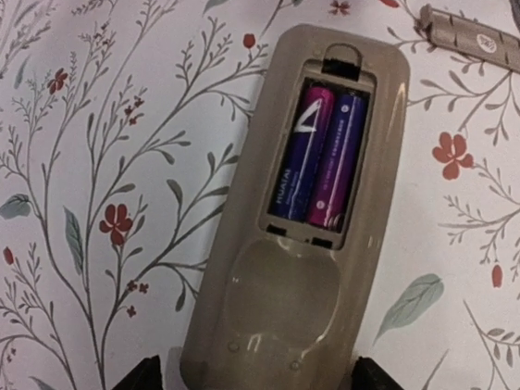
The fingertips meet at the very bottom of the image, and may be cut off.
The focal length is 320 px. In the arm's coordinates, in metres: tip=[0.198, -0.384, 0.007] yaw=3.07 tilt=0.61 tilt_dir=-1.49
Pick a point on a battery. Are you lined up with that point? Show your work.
Battery: at (292, 191)
Spot straight below the gripper: (257, 375)
Gap right in the picture ≈ 0.012 m
Gap up in the picture ≈ 0.057 m
Picture right, in the arm's axes = (cos(yaw), sin(yaw)) = (cos(3.07), sin(3.07)) = (-0.997, 0.072)
Picture up, in the arm's axes = (-sin(yaw), cos(yaw)) = (-0.072, -0.997)
Move = gap right × picture right + gap up × picture up = 0.012 × (-0.997, 0.072) + 0.057 × (-0.072, -0.997) = (-0.016, -0.056) m
Goal = tip + move = (0.198, -0.384) + (-0.016, -0.056) = (0.182, -0.440) m
Distance to move = √((-0.016)² + (-0.056)²) = 0.058 m
Lined up (within 0.02 m)? 0.058 ≥ 0.02, so no
